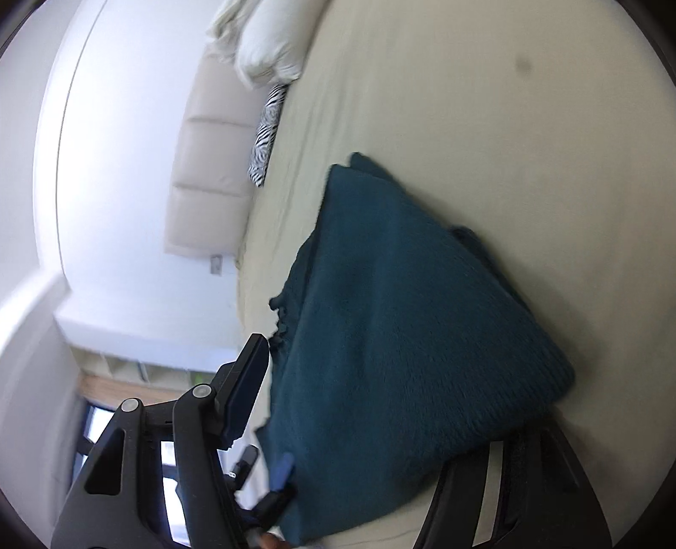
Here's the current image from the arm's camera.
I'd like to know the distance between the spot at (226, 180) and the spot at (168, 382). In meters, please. 2.61 m
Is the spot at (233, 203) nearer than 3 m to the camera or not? Yes
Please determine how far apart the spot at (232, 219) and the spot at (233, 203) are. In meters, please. 0.12 m
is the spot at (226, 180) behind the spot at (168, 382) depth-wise No
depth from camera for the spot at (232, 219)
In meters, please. 1.69 m
